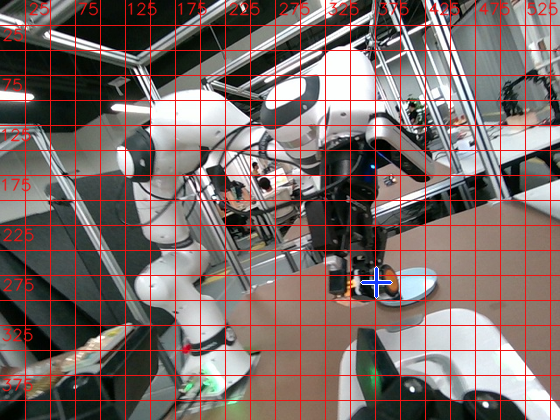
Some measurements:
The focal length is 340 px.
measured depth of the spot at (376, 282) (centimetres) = 47.3
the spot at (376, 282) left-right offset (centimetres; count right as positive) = +14.6
